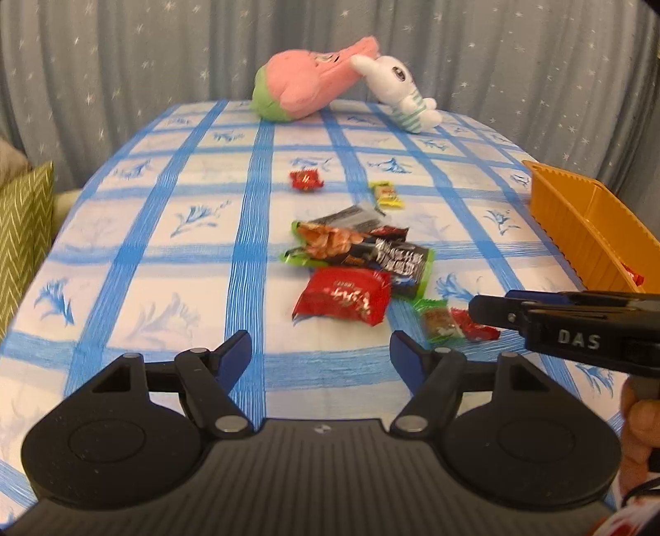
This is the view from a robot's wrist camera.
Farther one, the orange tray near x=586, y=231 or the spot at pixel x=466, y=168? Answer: spot at pixel x=466, y=168
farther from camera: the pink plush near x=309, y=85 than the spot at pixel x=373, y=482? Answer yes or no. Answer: Yes
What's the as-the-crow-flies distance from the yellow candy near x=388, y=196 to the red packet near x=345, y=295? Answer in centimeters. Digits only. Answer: 17.4
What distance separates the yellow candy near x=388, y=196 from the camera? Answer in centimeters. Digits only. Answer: 32.8
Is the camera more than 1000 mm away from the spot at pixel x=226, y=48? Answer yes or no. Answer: No
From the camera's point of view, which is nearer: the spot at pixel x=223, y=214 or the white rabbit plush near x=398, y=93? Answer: spot at pixel x=223, y=214
